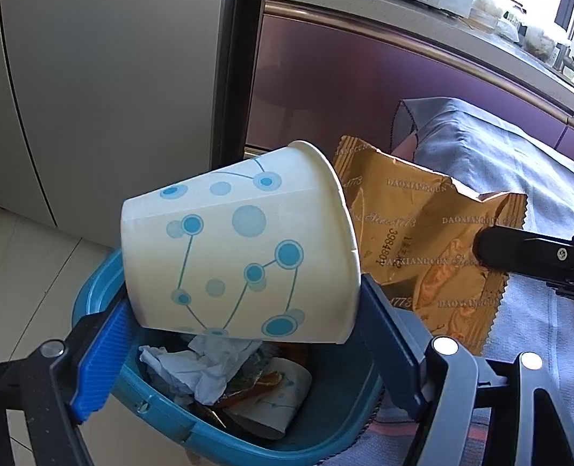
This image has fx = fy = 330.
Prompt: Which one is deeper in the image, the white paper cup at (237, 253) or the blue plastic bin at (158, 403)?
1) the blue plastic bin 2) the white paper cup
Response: 1

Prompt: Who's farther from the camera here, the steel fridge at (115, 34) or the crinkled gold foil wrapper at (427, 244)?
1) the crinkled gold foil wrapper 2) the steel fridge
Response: 2

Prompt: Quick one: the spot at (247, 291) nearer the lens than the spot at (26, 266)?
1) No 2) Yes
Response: 2

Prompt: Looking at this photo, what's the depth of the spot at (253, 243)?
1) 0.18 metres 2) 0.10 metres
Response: 2

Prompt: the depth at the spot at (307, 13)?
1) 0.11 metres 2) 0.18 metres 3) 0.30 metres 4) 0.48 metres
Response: 4

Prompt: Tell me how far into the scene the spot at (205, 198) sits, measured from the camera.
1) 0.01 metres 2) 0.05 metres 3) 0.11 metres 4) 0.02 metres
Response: 3

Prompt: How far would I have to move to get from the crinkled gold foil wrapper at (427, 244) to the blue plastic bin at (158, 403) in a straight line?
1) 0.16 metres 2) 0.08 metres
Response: 1

